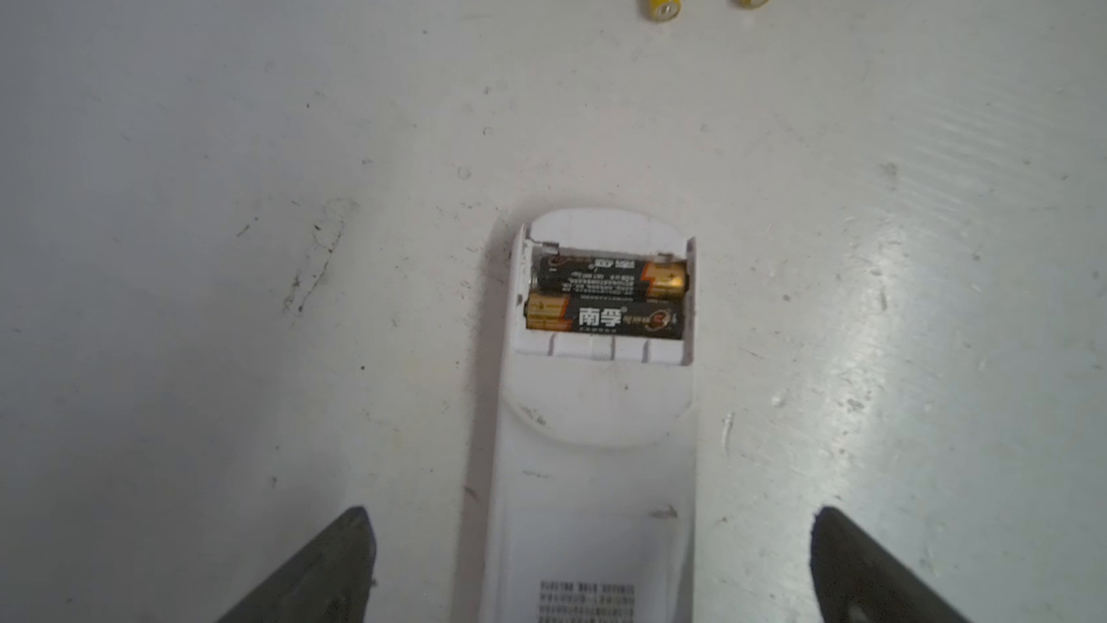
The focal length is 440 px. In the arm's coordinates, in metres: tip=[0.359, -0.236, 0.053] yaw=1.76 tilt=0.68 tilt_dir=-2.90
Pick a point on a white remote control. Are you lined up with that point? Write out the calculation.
White remote control: at (594, 446)
Where the gripper would land if lowered vertically: (586, 504)
Offset right in the picture ≈ 0.003 m
Offset up in the picture ≈ 0.014 m
Picture right, in the arm's axes = (cos(yaw), sin(yaw)) = (cos(1.76), sin(1.76)) = (-0.188, 0.982)
Picture up, in the arm's axes = (-sin(yaw), cos(yaw)) = (-0.982, -0.188)
Move = offset right * picture right + offset up * picture up = 0.003 * (-0.188, 0.982) + 0.014 * (-0.982, -0.188) = (-0.014, 0.000) m
New position = tip + move = (0.359, -0.236) + (-0.014, 0.000) = (0.345, -0.236) m
Length of the move = sqrt((-0.014)^2 + 0.000^2) = 0.014 m
Lined up (within 0.02 m)? 0.014 < 0.02, so yes
